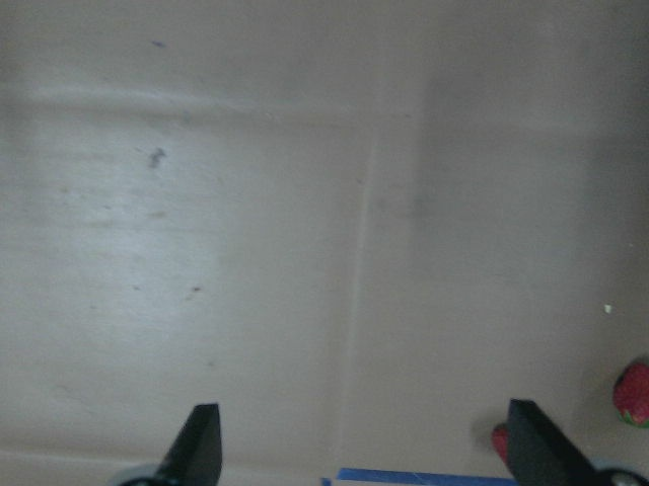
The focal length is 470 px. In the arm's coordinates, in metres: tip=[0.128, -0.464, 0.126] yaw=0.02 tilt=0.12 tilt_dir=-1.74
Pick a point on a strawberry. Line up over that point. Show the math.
Strawberry: pixel (632, 385)
Going straight down, the gripper lands at: (352, 292)
Error right in the image ≈ 0.174 m
Error up in the image ≈ -0.058 m
Image right, in the arm's axes = (cos(yaw), sin(yaw)) = (cos(0.02), sin(0.02)) = (1.000, 0.020)
Image up, in the arm's axes = (-sin(yaw), cos(yaw)) = (-0.020, 1.000)
Move = error right × image right + error up × image up = 0.174 × (1.000, 0.020) + (-0.058) × (-0.020, 1.000) = (0.175, -0.055) m
New position = tip + move = (0.128, -0.464) + (0.175, -0.055) = (0.303, -0.519) m
Distance to move = √(0.175² + (-0.055)²) = 0.183 m
Lined up to begin with (within 0.02 m)? 0.183 ≥ 0.02, so no
